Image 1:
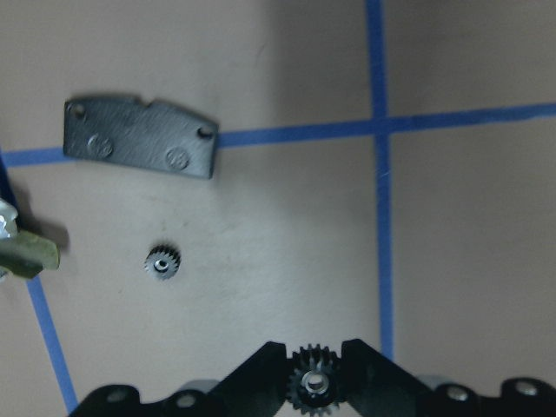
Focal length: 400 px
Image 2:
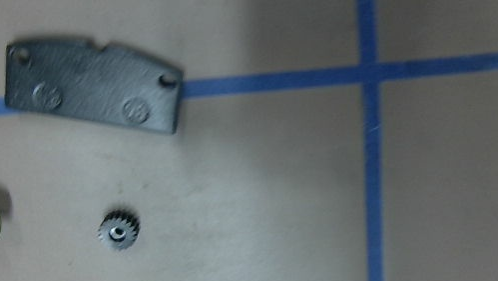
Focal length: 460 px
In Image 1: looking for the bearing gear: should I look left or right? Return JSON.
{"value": "left"}

